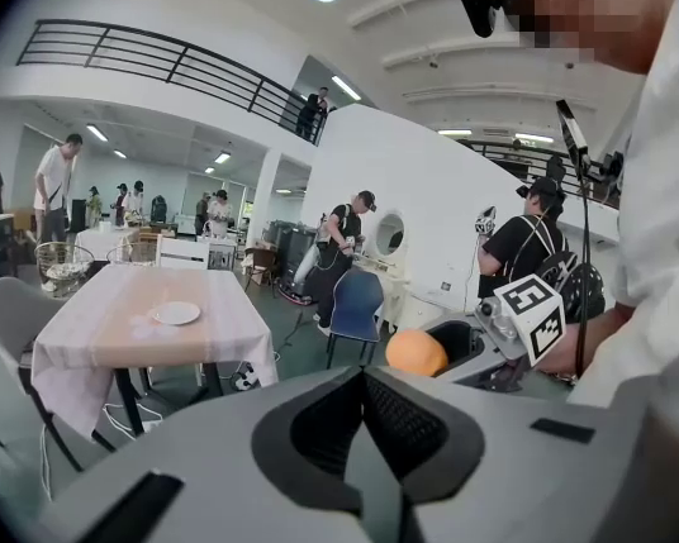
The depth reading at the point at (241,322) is 0.6 m.
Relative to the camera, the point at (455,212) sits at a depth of 2.0 m.
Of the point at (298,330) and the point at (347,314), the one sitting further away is the point at (298,330).
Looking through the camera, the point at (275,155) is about 3.3 m away.
